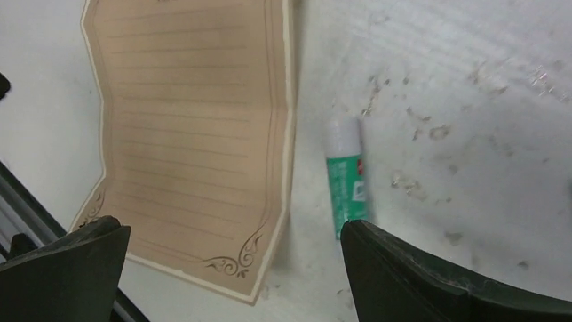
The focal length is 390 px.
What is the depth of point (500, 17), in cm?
17.8
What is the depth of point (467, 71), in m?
0.188
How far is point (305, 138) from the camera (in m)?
0.240
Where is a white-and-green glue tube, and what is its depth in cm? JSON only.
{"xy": [341, 140], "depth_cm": 21.4}
